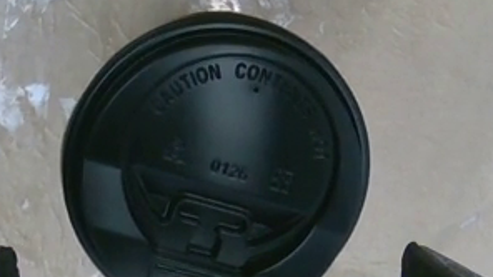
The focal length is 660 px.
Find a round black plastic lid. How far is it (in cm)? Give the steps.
Location: (214, 162)
Edge pixels: (90, 84), (338, 249)
Apparent span = sqrt((338 - 90)^2 + (249 - 84)^2) = 298 px
Real span: about 8.4 cm
Distance = focal length * real span / apparent span = 660 * 8.4 / 298 = 18.6 cm
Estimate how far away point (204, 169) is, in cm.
18.0
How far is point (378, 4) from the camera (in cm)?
27.4
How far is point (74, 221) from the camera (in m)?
0.185
